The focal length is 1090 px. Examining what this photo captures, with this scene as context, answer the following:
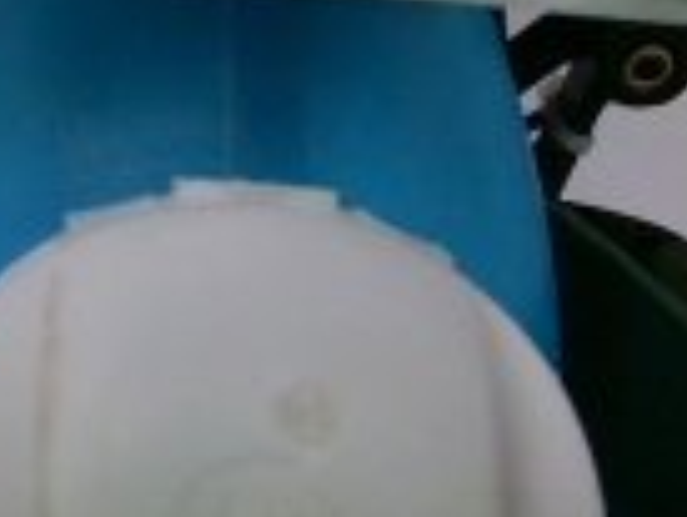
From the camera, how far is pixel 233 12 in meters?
0.079

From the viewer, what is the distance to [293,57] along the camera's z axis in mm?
79

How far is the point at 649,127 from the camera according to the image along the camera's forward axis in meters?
0.287

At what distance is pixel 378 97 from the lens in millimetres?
81

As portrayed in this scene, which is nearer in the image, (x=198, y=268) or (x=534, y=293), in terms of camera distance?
(x=198, y=268)

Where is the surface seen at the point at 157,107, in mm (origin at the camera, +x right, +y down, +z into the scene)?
(-13, -11, 76)

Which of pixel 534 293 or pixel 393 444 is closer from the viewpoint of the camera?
pixel 393 444

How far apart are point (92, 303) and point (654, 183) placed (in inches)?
9.62

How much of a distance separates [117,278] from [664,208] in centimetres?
24.3

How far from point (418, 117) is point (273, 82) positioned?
12mm

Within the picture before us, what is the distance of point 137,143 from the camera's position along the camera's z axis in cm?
7.5

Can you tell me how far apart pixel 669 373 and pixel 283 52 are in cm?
4.1

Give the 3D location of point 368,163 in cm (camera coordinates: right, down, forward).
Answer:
(0.1, -0.7, 7.9)

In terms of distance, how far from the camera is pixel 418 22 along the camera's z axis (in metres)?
0.087

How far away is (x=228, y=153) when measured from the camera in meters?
0.075

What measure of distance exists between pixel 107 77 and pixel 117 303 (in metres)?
0.023

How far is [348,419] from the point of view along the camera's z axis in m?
0.059

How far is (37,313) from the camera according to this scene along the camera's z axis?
2.41 inches

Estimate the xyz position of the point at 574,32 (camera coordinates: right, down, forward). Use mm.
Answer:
(27, -27, 139)

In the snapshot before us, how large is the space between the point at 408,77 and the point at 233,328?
30mm
